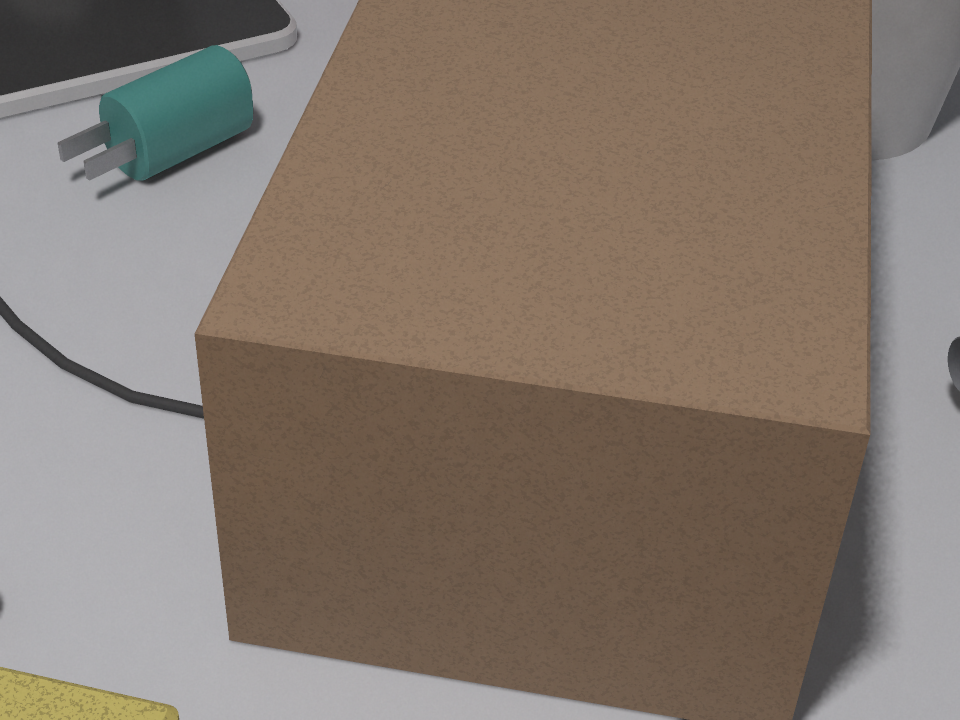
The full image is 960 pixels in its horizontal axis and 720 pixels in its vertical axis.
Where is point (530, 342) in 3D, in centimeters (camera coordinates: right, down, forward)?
(0.9, -0.3, 29.3)

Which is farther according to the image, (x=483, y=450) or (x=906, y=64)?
(x=906, y=64)

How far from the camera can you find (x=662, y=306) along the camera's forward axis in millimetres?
302

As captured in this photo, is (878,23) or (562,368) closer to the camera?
(562,368)

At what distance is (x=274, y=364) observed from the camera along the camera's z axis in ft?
0.96

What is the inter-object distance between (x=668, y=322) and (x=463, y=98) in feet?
0.28

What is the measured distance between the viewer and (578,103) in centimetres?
35.3

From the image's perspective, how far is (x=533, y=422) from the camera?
0.957 ft

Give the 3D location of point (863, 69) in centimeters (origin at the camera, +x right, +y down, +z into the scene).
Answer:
(8.8, -6.7, 36.8)

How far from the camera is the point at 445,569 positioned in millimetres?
323

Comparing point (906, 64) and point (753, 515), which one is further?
point (906, 64)

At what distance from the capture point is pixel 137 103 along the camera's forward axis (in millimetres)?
463

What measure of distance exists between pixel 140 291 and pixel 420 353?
0.17m

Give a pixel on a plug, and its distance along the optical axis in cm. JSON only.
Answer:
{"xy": [167, 116], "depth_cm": 46.8}

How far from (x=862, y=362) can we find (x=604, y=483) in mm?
52

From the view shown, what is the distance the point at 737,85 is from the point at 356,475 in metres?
0.13

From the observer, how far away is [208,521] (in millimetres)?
379

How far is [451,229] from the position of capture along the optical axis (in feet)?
1.04
